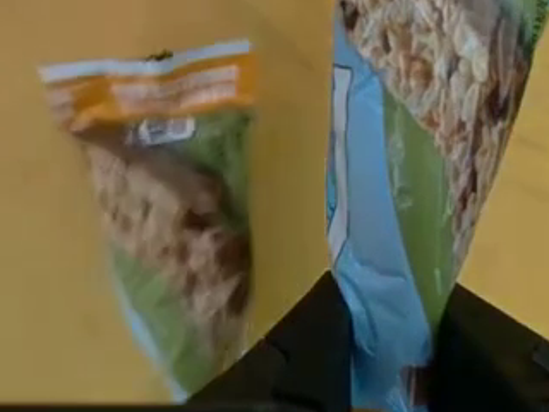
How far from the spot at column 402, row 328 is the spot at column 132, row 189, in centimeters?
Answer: 7.4 cm
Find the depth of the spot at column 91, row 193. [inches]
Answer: 5.3 in
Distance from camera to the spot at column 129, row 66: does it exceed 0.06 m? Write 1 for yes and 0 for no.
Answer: 1
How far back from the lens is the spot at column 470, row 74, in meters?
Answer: 0.075 m
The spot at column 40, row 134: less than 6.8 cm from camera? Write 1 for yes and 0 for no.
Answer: 0
